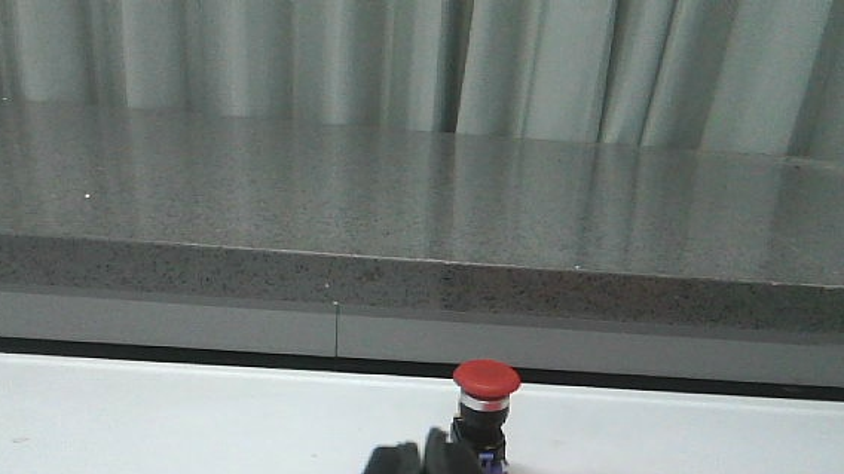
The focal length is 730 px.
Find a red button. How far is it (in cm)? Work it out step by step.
Location: (482, 378)
Opposite edges: (455, 379), (519, 379)
Size in pixels = 519 - 455 = 64 px
Actual size ≈ 3.6 cm
Distance from the camera = focal length × actual size / size in pixels = 730 × 3.6 / 64 = 41.1 cm
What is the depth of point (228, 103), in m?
1.107
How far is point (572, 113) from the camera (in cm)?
111.1
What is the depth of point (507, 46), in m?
1.103
